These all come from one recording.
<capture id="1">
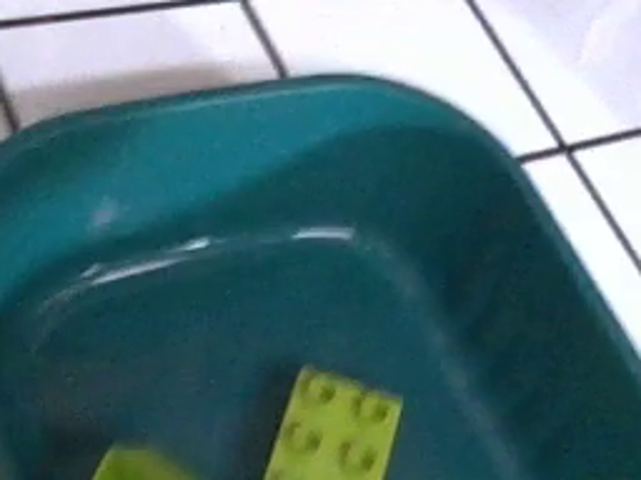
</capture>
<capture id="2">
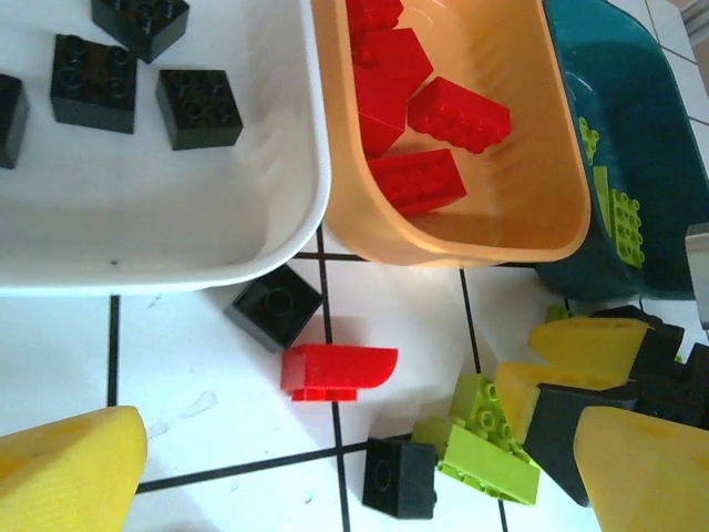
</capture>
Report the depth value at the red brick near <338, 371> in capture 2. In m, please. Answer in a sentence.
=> The camera is 0.192m from the red brick near <338, 371> in capture 2.
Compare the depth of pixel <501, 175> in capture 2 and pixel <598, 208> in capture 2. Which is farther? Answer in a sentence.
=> Pixel <501, 175> in capture 2 is further away.
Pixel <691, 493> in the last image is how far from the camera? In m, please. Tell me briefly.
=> Roughly 0.063m from the viewpoint.
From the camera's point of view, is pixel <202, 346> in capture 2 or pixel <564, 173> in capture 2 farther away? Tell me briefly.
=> Farther: pixel <564, 173> in capture 2
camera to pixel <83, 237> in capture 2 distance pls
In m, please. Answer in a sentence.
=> The depth is 0.185m.
